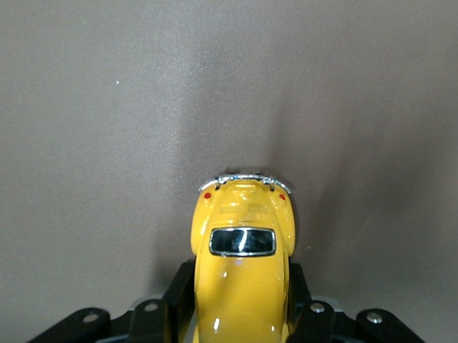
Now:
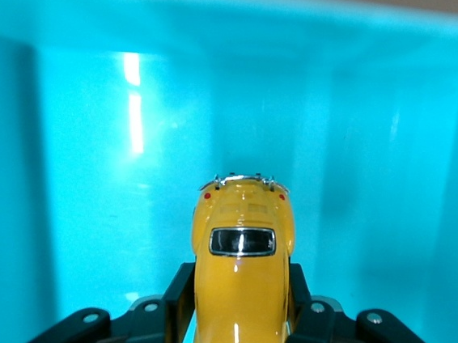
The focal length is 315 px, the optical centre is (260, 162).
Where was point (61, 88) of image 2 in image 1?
out of view
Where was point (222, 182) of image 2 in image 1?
moved
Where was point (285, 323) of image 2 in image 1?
moved
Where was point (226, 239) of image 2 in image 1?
moved
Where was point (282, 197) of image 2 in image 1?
moved
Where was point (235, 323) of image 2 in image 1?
moved
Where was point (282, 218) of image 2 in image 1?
moved
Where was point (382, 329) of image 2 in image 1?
on the gripper
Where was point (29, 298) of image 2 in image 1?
out of view
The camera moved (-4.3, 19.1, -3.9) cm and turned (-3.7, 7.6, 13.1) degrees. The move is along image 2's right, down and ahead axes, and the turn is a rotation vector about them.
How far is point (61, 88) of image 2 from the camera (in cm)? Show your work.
Same point in image 1: out of view, so can't triangulate
Estimated depth: about 18.3 cm
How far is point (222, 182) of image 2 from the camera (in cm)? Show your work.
Same point in image 1: it moved, so can't triangulate
Estimated depth: about 14.4 cm
